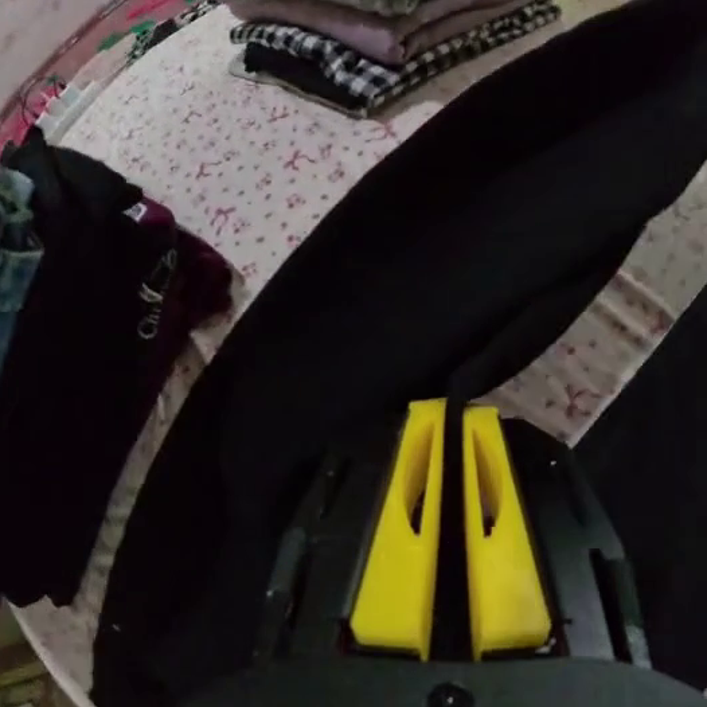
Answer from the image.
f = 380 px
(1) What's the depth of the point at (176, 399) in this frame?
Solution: 34.2 cm.
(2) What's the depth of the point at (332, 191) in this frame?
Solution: 37.1 cm.
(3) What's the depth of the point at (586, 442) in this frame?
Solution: 24.7 cm.
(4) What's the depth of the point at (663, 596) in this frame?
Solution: 19.0 cm.
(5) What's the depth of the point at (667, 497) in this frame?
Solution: 21.2 cm.
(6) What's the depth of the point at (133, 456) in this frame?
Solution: 33.9 cm.
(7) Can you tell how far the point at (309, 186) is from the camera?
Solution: 37.9 cm.
